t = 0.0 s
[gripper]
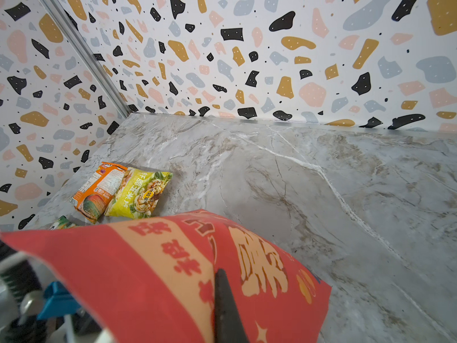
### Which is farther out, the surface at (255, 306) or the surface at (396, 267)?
surface at (396, 267)

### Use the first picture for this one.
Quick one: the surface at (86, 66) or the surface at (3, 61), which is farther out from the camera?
surface at (86, 66)

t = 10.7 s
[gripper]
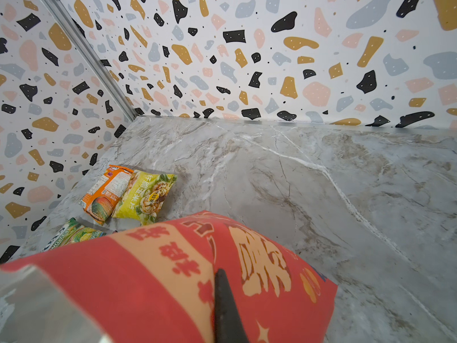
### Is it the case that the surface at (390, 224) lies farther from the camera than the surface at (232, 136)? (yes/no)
no

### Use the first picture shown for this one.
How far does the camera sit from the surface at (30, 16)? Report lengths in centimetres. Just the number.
48.8

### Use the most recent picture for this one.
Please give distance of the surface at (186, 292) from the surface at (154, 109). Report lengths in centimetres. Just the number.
77.1

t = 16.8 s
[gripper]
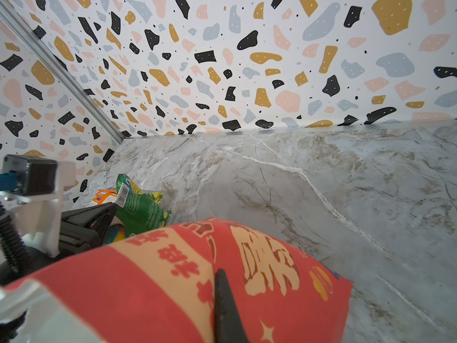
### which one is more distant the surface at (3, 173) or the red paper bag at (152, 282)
surface at (3, 173)

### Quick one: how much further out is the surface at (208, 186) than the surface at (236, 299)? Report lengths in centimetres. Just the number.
38.7

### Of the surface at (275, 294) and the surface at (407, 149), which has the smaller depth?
surface at (275, 294)

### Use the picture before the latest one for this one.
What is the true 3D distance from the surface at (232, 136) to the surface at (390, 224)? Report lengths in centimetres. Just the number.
36.5

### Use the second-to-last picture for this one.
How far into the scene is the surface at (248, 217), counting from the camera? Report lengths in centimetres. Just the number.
38.1

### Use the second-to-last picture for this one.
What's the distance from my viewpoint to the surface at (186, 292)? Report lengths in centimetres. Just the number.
6.9

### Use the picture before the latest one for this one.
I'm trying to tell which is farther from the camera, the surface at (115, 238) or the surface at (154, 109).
surface at (154, 109)

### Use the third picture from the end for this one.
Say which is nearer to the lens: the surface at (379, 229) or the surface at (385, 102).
surface at (379, 229)

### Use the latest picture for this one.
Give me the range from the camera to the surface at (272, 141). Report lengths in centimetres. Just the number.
49.5

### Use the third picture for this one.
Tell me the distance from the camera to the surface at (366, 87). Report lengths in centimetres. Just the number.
40.8

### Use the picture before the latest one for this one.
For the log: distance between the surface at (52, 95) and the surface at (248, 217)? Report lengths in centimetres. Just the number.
69.1

